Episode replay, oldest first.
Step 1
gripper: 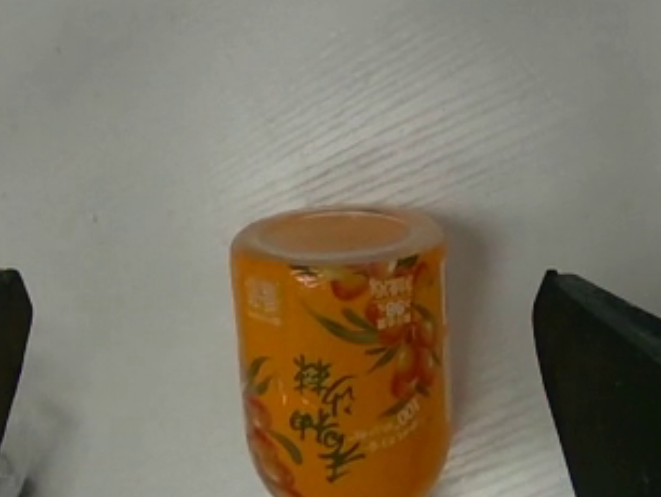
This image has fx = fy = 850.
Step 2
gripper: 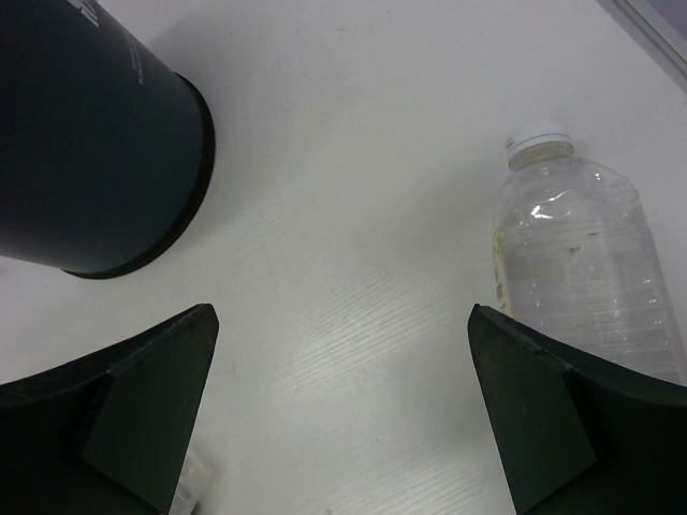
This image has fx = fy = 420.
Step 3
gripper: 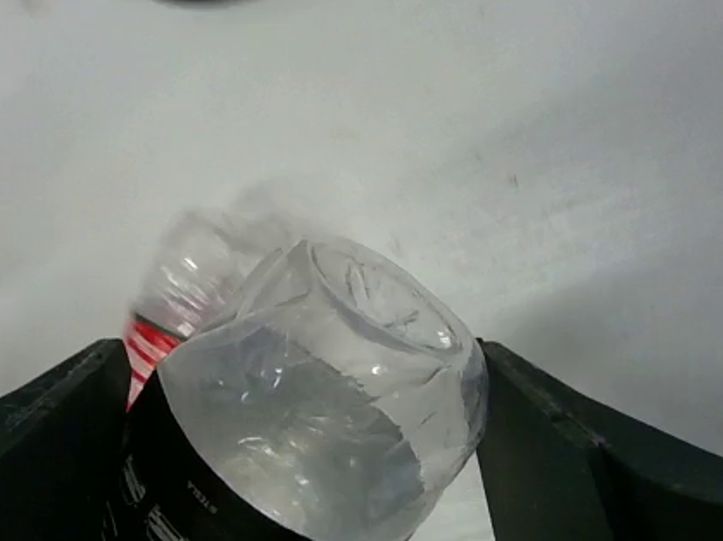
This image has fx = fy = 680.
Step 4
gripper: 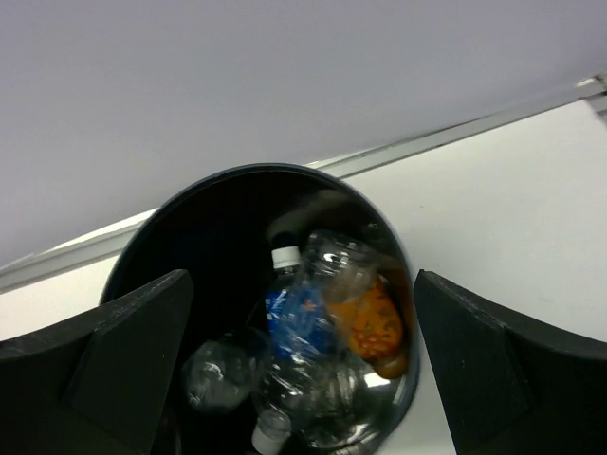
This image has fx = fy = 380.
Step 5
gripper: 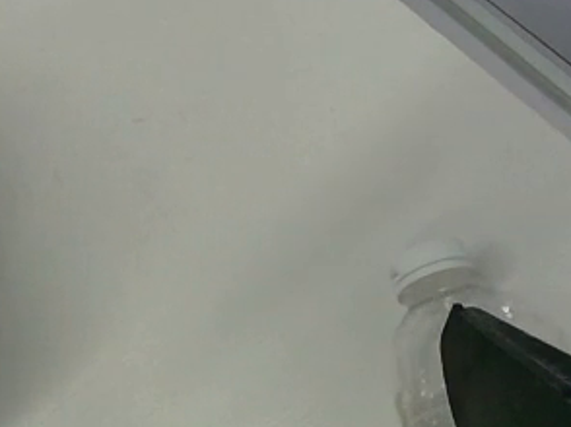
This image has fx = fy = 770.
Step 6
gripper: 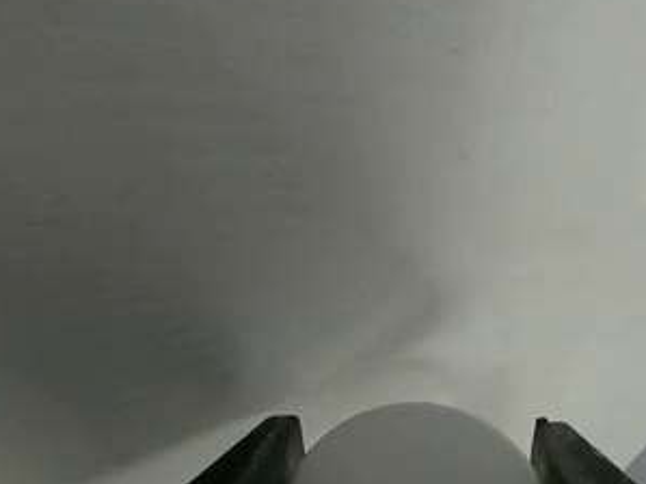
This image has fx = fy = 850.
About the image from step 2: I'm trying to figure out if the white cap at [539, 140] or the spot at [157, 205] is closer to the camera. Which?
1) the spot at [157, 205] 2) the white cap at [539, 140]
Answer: 2
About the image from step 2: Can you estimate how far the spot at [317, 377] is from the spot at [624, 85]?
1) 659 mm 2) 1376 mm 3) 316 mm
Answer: 3
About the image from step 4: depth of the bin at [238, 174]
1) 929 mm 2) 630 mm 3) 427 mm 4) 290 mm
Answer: 4
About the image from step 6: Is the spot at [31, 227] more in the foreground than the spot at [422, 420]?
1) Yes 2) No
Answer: 1
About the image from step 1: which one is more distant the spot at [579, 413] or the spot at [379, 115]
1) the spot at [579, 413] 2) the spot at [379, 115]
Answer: 2
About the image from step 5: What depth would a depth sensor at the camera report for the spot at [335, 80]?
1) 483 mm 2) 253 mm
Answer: 1
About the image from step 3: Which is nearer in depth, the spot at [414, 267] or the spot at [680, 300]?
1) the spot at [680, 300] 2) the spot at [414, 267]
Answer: 1
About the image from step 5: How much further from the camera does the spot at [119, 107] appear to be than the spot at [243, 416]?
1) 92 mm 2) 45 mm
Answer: 1
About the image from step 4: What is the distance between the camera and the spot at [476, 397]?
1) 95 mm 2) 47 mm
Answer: 1
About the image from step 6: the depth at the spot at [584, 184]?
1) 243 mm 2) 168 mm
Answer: 2
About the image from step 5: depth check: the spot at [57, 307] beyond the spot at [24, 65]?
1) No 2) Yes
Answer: 1
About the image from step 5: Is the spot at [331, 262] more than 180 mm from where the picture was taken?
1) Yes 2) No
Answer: 1
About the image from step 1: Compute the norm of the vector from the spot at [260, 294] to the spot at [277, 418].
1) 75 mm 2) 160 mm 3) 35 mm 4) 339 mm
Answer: 3
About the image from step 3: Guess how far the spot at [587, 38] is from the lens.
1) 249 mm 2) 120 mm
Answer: 1
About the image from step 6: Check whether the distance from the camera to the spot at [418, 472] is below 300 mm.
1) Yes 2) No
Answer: 1
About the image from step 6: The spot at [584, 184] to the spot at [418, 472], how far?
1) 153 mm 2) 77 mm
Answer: 2
